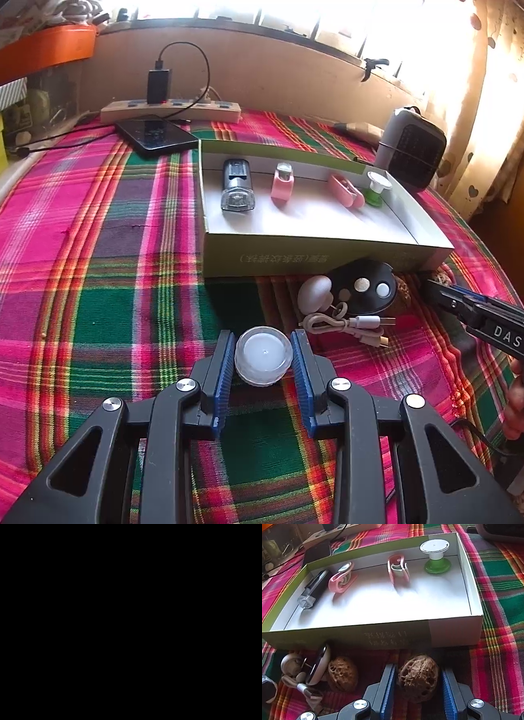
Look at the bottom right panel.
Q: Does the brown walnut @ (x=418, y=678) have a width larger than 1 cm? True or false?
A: True
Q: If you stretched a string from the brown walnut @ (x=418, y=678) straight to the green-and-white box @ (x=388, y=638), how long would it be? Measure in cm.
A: 4.5
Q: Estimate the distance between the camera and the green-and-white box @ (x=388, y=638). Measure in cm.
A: 13.6
